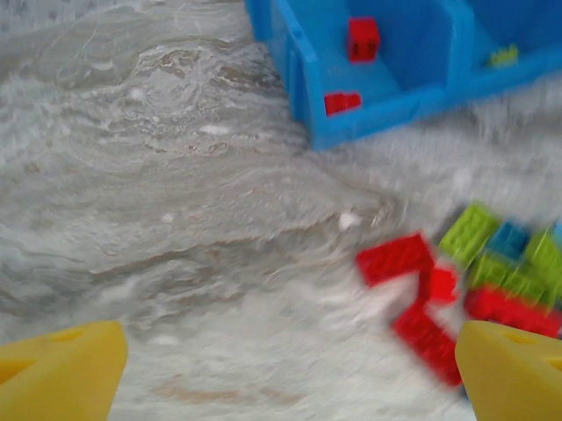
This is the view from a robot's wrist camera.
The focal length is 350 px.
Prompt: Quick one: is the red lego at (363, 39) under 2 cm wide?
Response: nope

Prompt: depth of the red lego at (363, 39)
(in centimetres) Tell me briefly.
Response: Its depth is about 39.8 cm.

